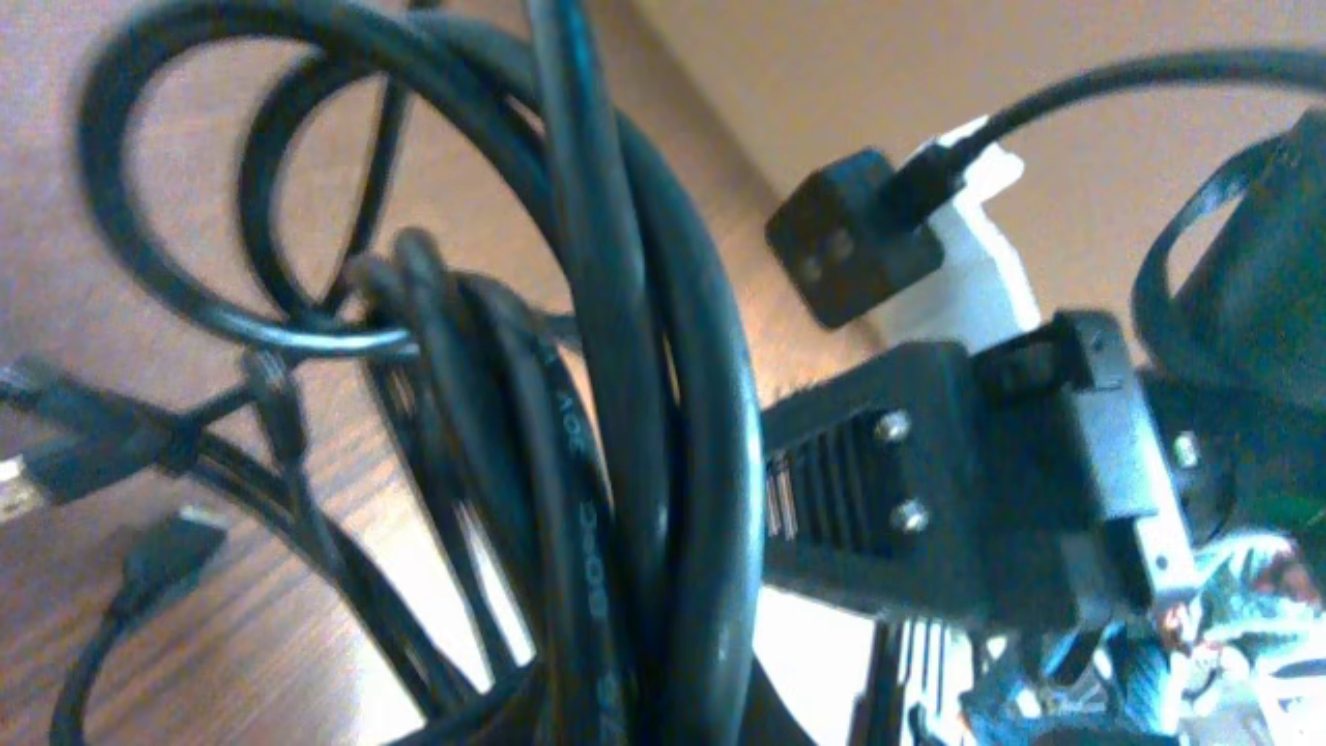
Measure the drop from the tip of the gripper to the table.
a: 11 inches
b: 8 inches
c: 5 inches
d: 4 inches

b

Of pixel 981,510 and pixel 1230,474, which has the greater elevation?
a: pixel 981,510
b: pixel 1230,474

b

